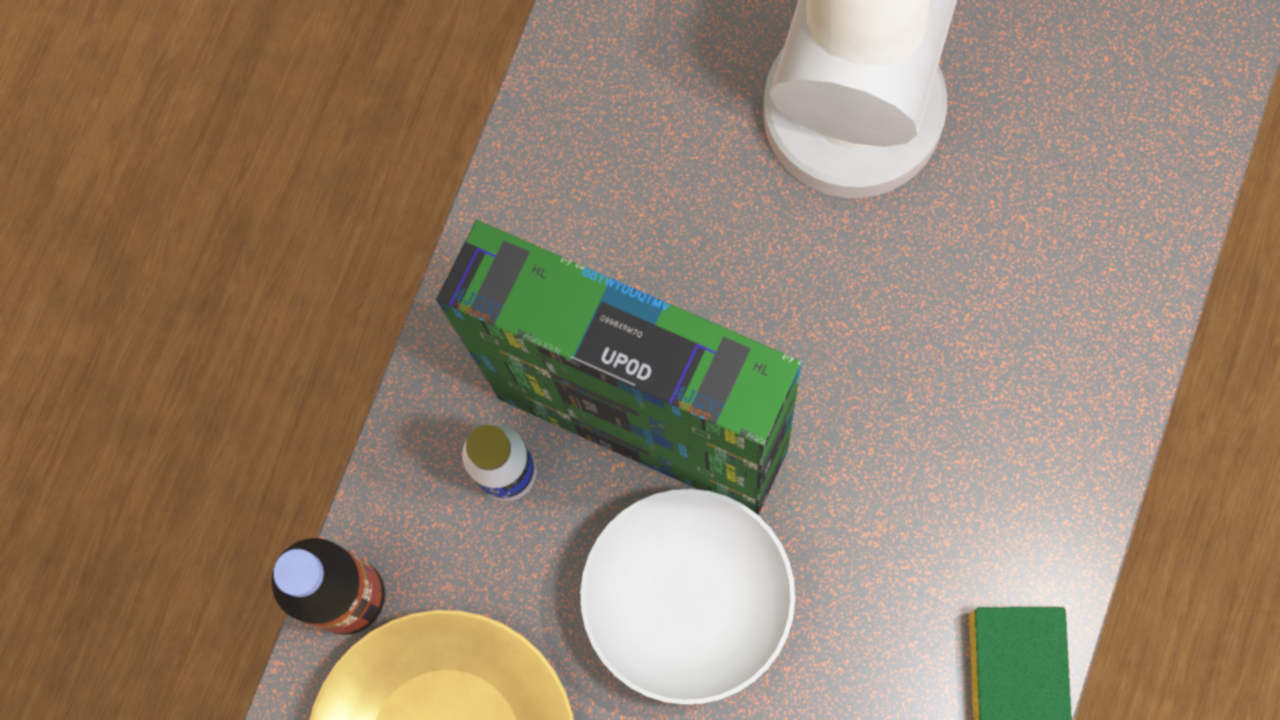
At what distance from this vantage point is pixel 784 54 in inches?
49.47

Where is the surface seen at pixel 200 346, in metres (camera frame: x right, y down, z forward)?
(-0.572, -0.018, 2.373)

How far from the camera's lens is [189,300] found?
238.8 cm

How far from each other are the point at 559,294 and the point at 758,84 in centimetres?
40.5

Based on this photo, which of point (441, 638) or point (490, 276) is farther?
point (441, 638)

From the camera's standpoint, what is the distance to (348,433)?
2337 millimetres

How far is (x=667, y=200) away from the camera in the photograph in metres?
1.405

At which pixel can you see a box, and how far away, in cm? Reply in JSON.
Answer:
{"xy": [623, 366], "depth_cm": 107.3}

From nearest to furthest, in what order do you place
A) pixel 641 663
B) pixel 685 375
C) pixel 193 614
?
pixel 685 375, pixel 641 663, pixel 193 614

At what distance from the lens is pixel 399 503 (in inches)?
53.66

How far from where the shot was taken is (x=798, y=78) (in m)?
1.223

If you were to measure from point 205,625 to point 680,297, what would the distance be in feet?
3.734

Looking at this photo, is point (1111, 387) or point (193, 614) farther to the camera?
point (193, 614)

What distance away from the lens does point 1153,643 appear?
2225mm

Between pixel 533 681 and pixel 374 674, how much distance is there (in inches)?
4.59

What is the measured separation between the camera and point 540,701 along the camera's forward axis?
131.0 cm

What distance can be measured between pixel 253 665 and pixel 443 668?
101.9 centimetres

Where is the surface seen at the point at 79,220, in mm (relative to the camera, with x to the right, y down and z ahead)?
(-744, -185, 2421)
